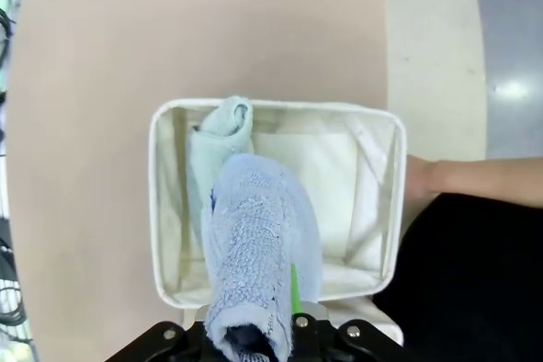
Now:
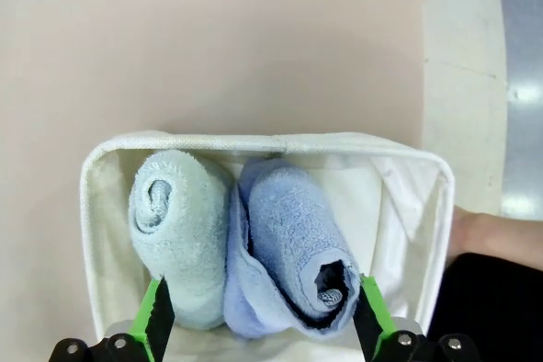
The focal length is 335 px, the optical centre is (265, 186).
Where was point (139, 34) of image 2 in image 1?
[172, 35]
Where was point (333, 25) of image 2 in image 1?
[316, 28]
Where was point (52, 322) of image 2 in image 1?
[91, 270]
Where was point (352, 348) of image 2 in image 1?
[341, 268]
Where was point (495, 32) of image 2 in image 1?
[473, 30]
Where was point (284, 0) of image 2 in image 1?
[280, 10]
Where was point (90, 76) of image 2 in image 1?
[133, 67]
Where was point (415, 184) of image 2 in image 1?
[380, 139]
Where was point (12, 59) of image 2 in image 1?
[63, 52]
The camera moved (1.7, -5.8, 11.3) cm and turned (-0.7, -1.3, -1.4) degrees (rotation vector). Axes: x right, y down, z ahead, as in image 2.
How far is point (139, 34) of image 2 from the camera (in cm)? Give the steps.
In image 1: (172, 35)
Lens distortion: too large to triangulate
Depth ≈ 31.1 cm
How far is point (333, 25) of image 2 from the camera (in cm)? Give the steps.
In image 1: (316, 28)
Lens distortion: too large to triangulate
Depth ≈ 32.7 cm
